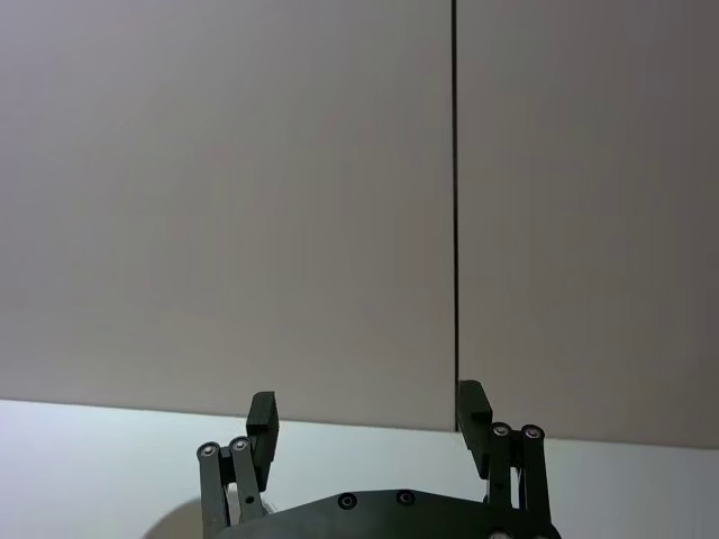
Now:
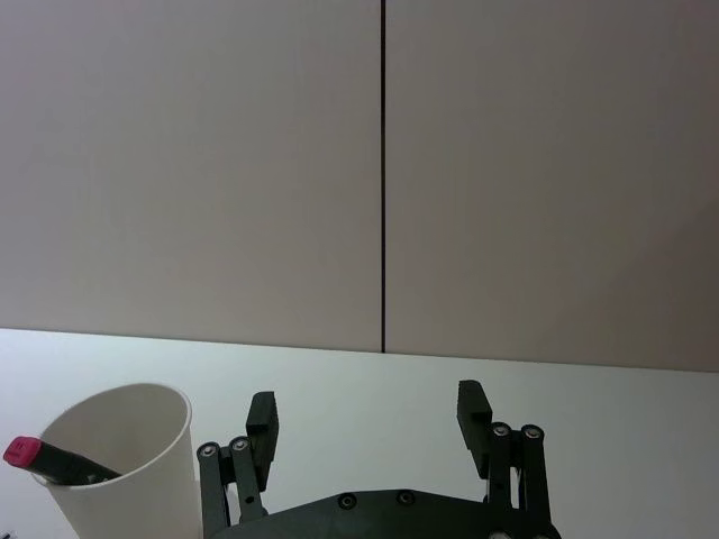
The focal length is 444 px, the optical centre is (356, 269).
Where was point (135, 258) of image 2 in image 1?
[207, 339]
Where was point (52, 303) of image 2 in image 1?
[124, 383]
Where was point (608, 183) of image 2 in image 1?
[710, 256]
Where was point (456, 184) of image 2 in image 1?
[539, 262]
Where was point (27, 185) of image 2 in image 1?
[108, 271]
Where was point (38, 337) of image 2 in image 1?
[111, 417]
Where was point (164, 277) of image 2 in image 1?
[235, 358]
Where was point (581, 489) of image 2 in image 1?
out of view
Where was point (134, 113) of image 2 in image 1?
[211, 202]
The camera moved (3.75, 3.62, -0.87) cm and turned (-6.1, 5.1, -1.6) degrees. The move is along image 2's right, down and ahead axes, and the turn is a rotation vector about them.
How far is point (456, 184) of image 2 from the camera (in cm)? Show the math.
Same point in image 1: (539, 262)
Lens distortion: small
With the camera's turn undone = (539, 262) rotated by (6.1, -5.1, 1.6) degrees = (496, 220)
Parallax in x = 496 - 456 = 40 px
Pixels from centre = 496 - 356 = 140 px
Depth = (focal length × move right - pixels from centre × move ahead) / parallax = (444 × 3.75 - 140 × (-0.87)) / 40 = (1665 - (-121.8)) / 40 = 1786.8 / 40 = 44.7 cm
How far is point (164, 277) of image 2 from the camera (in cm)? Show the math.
Same point in image 1: (235, 358)
Lens distortion: small
With the camera's turn undone = (235, 358) rotated by (6.1, -5.1, 1.6) degrees = (192, 308)
Parallax in y = 308 - 277 = 31 px
Pixels from centre = 308 - 269 = 39 px
Depth = (focal length × move down - pixels from centre × move ahead) / parallax = (444 × 3.62 - 39 × (-0.87)) / 31 = (1607.28 - (-33.93)) / 31 = 1641.21 / 31 = 52.9 cm
